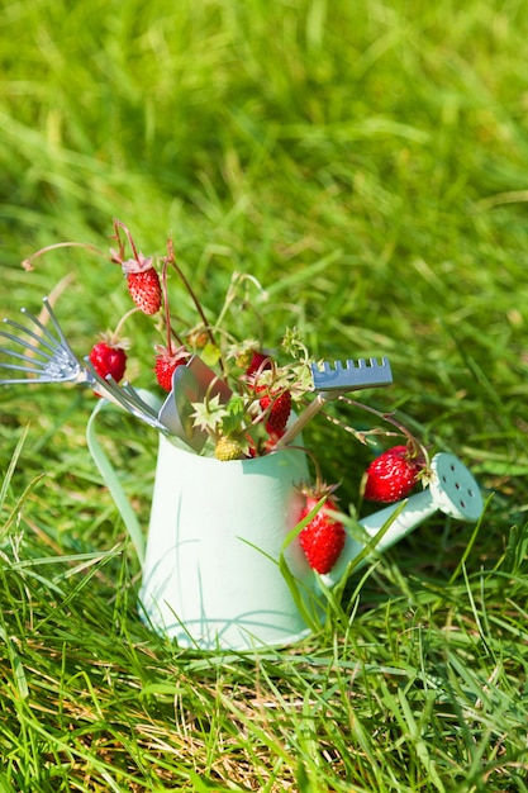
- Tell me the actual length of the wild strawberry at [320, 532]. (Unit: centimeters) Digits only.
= 3.0
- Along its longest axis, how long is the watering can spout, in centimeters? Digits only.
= 6.5
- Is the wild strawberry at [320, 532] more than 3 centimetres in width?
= No.
